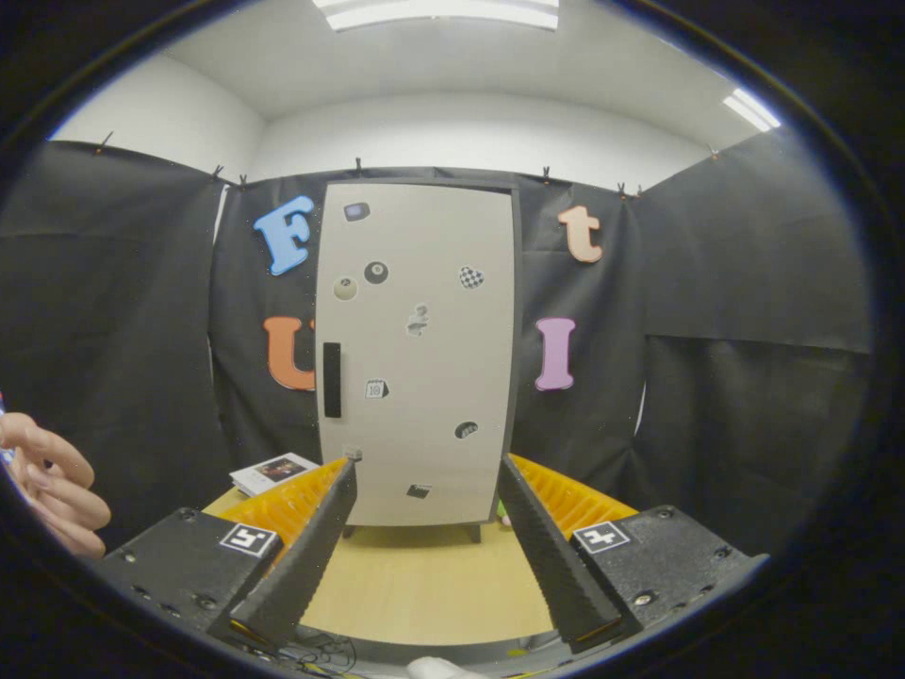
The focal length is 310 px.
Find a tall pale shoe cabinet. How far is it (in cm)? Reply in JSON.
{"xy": [419, 350], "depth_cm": 56.0}
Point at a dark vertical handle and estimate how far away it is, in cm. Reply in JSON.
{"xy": [331, 380], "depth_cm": 56.0}
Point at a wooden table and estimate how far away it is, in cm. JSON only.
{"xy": [419, 576], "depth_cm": 50.8}
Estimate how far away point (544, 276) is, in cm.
107.0
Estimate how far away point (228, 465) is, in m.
1.084
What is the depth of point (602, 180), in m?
1.053
